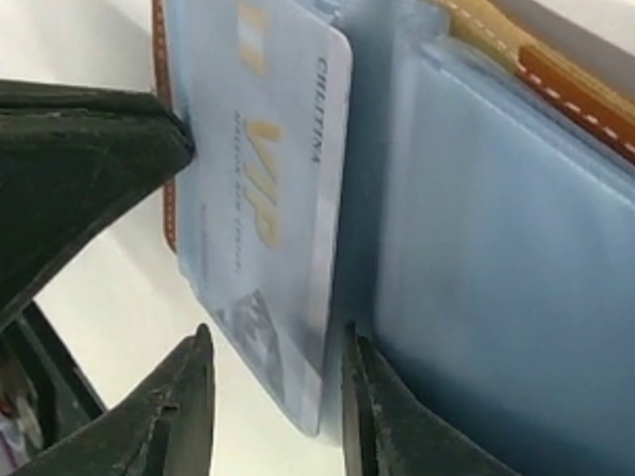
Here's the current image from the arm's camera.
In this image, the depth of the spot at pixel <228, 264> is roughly 6.6 inches.
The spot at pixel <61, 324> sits 13.5 inches from the camera.
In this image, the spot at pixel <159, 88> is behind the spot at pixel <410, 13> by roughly 3.2 inches.
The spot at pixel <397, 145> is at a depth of 4.6 inches.
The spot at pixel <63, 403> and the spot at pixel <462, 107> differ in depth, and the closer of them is the spot at pixel <462, 107>.
